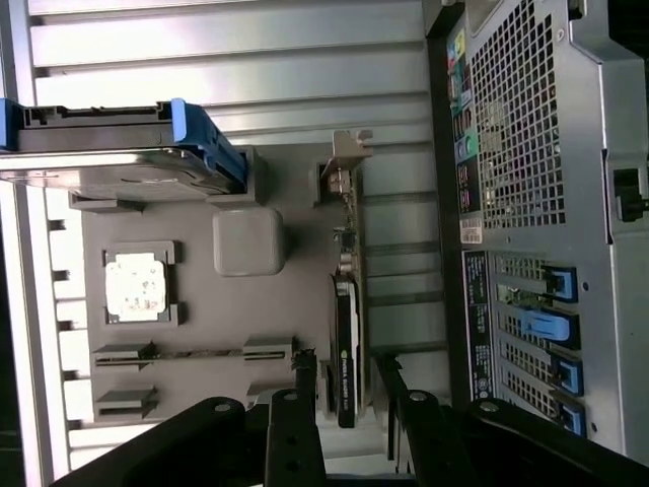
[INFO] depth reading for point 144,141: 15.9 cm.
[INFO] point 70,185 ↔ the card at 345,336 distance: 17.1 cm.
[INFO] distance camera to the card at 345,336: 23.6 cm.
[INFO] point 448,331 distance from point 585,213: 16.3 cm.
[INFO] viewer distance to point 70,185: 20.8 cm.
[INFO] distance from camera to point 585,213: 16.0 cm.
